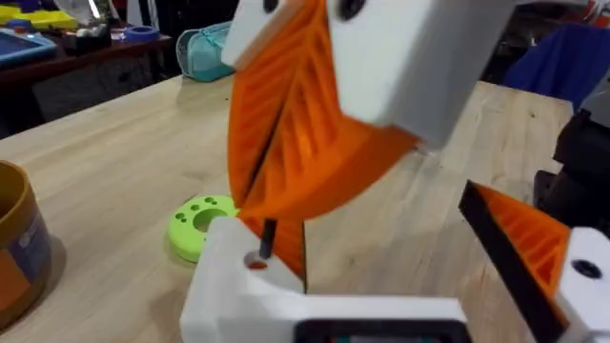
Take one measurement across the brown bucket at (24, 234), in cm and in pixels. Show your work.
Actual size ≈ 11.1 cm
Edge pixels: (25, 173), (25, 310)
Size in the image = 310 - 173 = 137 px
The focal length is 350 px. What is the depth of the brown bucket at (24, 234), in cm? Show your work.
Distance = focal length × actual size / size in the image = 350 × 11.1 / 137 = 28.4 cm
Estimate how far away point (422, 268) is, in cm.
35.9
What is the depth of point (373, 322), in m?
0.07
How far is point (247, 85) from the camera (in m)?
0.15
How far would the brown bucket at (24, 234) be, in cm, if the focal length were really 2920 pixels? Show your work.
Distance = focal length × actual size / size in the image = 2920 × 11.1 / 137 = 236.6 cm
